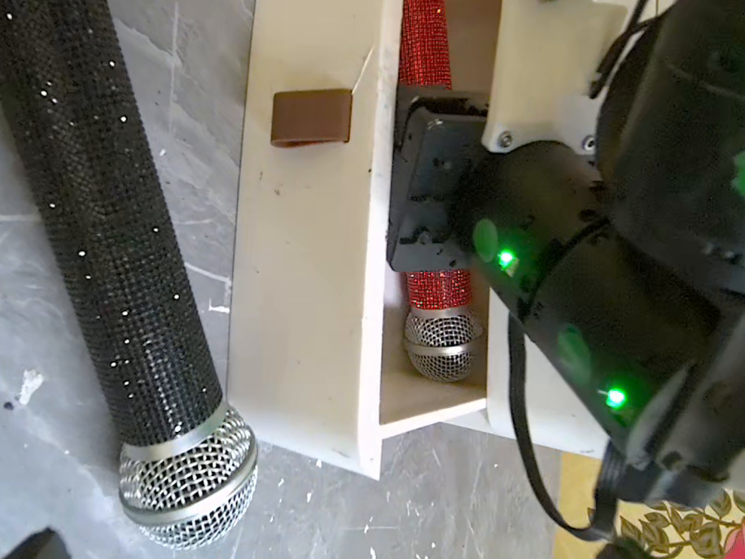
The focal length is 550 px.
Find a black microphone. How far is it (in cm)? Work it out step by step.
Location: (59, 121)
Edges: (25, 172), (145, 134)
Apparent size = √((145 - 25)² + (172 - 134)²) = 126 px
True size ≈ 3.8 cm
Distance = focal length · true size / apparent size = 550 · 3.8 / 126 = 16.6 cm
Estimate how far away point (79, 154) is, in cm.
16.8
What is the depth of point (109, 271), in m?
0.176
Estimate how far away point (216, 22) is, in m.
0.246
